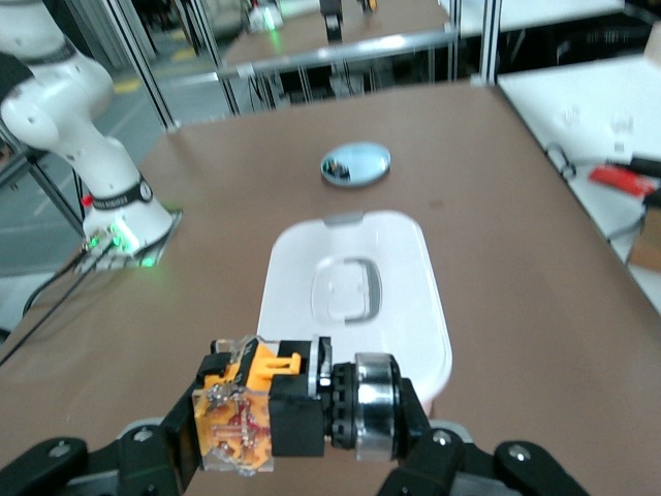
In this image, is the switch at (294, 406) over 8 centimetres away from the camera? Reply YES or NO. YES
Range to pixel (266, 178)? I'd say 111.0 centimetres.
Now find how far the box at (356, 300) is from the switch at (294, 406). Straight line: 41.8 centimetres.
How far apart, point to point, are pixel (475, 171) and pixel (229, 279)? ~63.4 centimetres
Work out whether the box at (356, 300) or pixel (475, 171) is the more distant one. I think pixel (475, 171).
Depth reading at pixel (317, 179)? 106.3 centimetres from the camera.
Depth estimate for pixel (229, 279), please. Pixel (229, 279) sits about 83.1 centimetres away.
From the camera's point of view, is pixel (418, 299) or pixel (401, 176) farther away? The more distant is pixel (401, 176).
